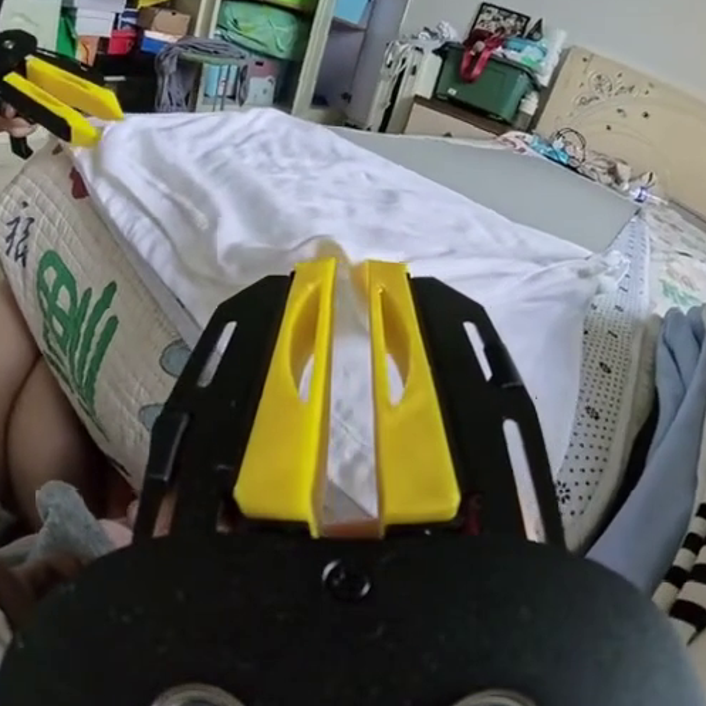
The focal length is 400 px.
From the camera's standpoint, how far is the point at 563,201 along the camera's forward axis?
2.513 feet

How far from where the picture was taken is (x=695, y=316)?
13.69 inches

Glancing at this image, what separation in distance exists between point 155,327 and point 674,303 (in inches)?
26.53

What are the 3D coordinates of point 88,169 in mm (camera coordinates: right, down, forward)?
(-260, -166, 312)

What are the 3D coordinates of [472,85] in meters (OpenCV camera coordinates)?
(0.723, -1.554, 1.963)

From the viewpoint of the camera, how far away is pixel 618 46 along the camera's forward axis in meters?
1.592

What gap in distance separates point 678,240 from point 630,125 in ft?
4.200

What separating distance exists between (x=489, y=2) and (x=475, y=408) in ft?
9.853

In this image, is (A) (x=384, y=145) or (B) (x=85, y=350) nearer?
(B) (x=85, y=350)

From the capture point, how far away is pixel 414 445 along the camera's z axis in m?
0.073

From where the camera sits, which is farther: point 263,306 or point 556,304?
point 556,304

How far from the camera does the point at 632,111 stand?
1728 mm

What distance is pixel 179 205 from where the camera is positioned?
0.292m

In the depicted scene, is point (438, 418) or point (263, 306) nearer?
point (438, 418)

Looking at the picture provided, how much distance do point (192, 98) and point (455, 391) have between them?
7.775 ft

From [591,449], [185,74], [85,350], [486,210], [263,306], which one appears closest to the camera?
[263,306]

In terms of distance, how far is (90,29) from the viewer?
1.425 meters

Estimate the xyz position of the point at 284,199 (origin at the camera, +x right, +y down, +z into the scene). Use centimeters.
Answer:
(-6.0, -13.1, 32.7)

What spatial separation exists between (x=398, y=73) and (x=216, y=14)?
3.770 ft

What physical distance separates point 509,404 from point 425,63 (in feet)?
8.300

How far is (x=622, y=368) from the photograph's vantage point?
0.999 feet

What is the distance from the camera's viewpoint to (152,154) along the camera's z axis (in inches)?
13.21

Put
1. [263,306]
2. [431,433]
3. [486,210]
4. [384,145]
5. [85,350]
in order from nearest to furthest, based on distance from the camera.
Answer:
[431,433] → [263,306] → [85,350] → [486,210] → [384,145]
